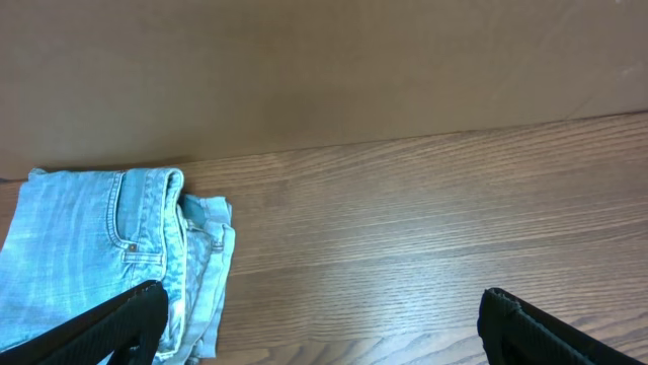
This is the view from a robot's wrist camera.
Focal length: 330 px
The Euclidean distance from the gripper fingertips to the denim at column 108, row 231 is 400 mm.
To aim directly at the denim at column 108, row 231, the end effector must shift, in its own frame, down.
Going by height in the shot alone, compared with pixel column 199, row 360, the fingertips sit higher.
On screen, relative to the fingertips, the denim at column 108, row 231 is higher.
